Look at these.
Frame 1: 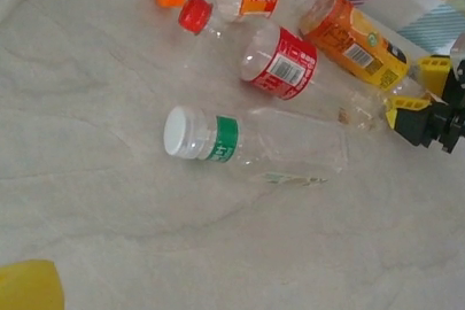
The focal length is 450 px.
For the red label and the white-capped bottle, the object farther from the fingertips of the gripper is the red label.
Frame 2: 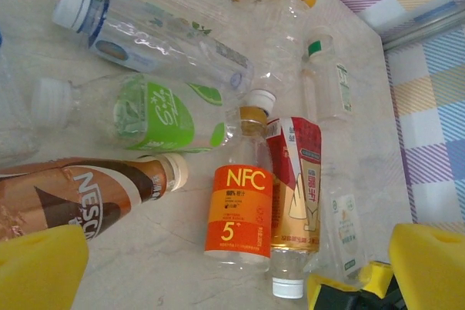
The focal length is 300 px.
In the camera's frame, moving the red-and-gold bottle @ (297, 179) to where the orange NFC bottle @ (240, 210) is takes 5.9 centimeters to the left, 1.8 centimeters down and 4.7 centimeters back.
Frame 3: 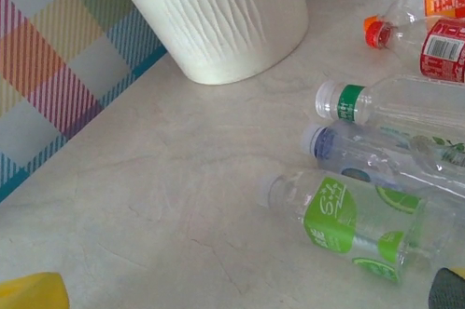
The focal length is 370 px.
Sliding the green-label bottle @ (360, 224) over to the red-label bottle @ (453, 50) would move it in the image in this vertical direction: up.
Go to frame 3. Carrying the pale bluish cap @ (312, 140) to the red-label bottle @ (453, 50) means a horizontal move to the right in the frame.
